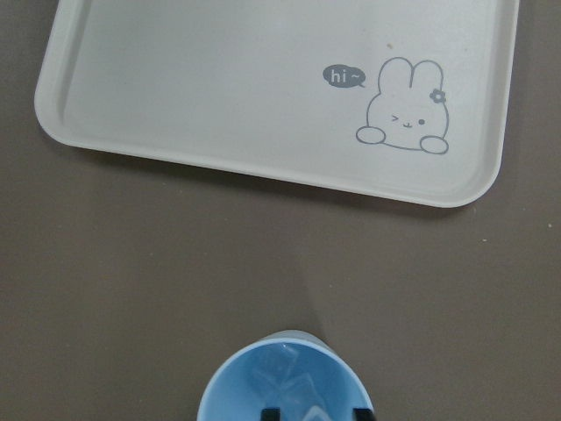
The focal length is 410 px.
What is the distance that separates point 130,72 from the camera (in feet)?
0.92

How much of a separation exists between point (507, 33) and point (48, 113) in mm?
313

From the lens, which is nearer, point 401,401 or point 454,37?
point 401,401

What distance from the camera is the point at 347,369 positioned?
190mm

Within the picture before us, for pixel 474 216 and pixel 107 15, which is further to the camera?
pixel 107 15

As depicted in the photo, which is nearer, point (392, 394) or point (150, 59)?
point (392, 394)

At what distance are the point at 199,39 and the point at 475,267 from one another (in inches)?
9.33

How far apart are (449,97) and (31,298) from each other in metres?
0.30

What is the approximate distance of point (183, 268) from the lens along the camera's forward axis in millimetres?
263

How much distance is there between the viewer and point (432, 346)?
0.816 feet

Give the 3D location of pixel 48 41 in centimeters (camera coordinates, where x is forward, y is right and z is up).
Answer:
(28.9, -16.7, 12.0)

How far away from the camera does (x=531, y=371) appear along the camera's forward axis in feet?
0.80

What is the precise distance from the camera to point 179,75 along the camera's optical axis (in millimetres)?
279

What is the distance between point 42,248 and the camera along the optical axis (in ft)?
0.89

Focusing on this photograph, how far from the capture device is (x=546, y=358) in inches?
9.61

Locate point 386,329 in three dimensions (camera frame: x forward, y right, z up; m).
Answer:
(0.251, 0.065, -0.075)

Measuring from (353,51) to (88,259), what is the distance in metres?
0.23

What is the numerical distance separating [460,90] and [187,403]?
0.27 meters

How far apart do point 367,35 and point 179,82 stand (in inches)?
5.21

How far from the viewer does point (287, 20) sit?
28.0 centimetres

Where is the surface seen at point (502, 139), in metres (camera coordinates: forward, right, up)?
(0.254, 0.139, 0.043)
